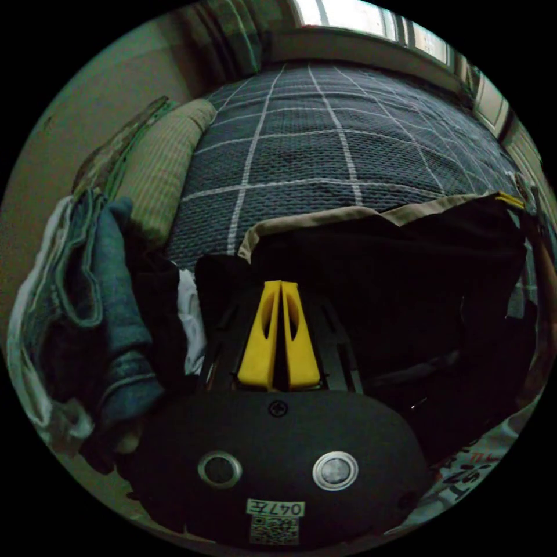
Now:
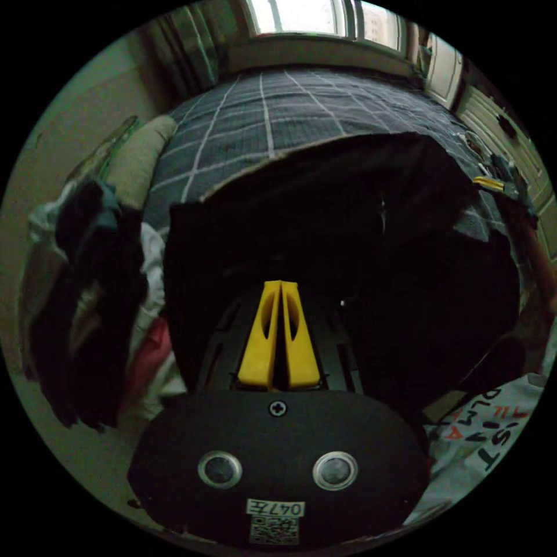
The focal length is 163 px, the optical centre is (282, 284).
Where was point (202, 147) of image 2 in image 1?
[254, 148]
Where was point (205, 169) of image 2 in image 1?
[260, 186]
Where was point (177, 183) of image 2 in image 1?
[222, 198]
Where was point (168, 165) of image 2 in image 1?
[207, 167]
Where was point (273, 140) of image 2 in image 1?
[354, 162]
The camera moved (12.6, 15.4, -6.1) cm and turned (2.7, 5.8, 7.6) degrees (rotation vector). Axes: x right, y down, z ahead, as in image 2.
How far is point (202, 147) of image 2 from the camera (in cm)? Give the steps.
Match in image 1: (254, 148)
Lens distortion: too large to triangulate
Depth ≈ 42.5 cm
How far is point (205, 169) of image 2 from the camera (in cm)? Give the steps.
Match in image 1: (260, 186)
Lens distortion: too large to triangulate
Depth ≈ 39.0 cm
